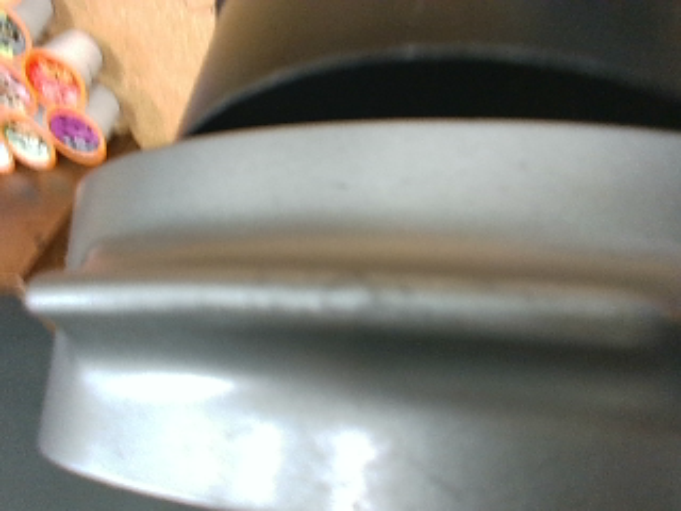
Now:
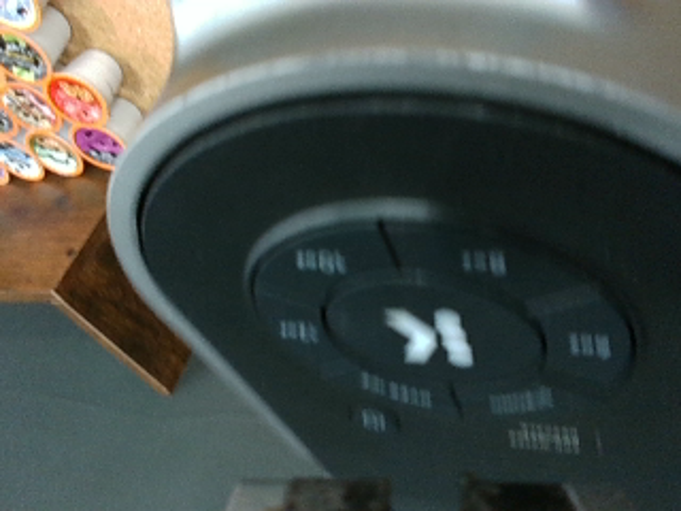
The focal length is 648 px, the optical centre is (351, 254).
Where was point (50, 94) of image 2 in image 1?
[26, 72]
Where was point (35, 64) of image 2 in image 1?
[14, 39]
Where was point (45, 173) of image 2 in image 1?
[15, 163]
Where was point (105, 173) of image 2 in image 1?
[77, 166]
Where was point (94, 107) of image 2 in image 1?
[72, 88]
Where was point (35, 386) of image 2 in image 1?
out of view
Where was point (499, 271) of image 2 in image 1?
moved
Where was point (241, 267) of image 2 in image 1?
moved
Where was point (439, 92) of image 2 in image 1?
moved
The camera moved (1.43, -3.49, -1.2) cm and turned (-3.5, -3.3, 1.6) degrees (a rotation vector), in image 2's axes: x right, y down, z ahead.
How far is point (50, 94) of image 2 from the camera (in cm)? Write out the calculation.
In image 1: (26, 72)
Lens distortion: small
Corrected for the turn = (26, 72) rotated by (3.5, 3.3, -1.6) degrees = (61, 43)
Parallax in y = 43 − 94 = -51 px
Pixels from centre = 43 − 254 = -211 px
Depth = (focal length × move down − pixels from centre × move ahead) ÷ parallax = (648 × (-3.49) − (-211) × (-1.2)) ÷ (-51) = (-2261.52 − 253.2) ÷ (-51) = -2514.72 ÷ (-51) = 49.3 cm
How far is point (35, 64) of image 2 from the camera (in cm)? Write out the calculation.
In image 1: (14, 39)
Lens distortion: small
Corrected for the turn = (14, 39) rotated by (3.5, 3.3, -1.6) degrees = (47, 10)
Parallax in y = 10 − 64 = -54 px
Pixels from centre = 10 − 254 = -244 px
Depth = (focal length × move down − pixels from centre × move ahead) ÷ parallax = (648 × (-3.49) − (-244) × (-1.2)) ÷ (-54) = (-2261.52 − 292.8) ÷ (-54) = -2554.32 ÷ (-54) = 47.3 cm
